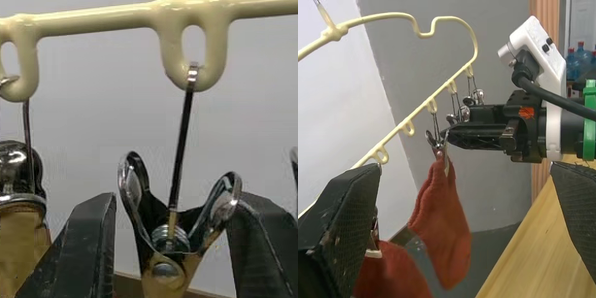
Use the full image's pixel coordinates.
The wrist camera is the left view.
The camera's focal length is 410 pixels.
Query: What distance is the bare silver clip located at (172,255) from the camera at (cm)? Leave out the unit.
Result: 9.6
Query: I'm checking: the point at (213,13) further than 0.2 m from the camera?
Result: No.
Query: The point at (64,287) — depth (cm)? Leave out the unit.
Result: 6.6
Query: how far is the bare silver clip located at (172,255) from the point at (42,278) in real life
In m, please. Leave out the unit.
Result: 0.037
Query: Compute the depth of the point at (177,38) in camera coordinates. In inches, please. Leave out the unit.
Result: 4.2
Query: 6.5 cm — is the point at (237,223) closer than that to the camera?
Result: No.
